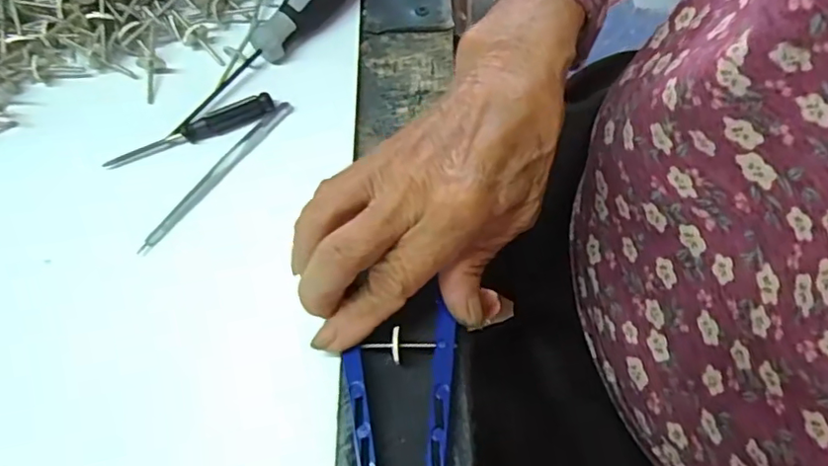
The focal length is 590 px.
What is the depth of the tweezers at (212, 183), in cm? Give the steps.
Opposite edges: (137, 252), (289, 103)
True size across the line of sight ≈ 11.1 cm
Size in the image = √((289 − 137)² + (252 − 103)²) = 213 px
Distance from the camera = focal length × true size ÷ size in the image = 590 × 11.1 ÷ 213 = 30.7 cm
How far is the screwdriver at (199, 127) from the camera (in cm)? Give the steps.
Opposite edges: (105, 167), (273, 100)
True size across the line of sight ≈ 9.7 cm
Size in the image = √((273 − 105)² + (167 − 100)²) = 181 px
Distance from the camera = focal length × true size ÷ size in the image = 590 × 9.7 ÷ 181 = 31.6 cm
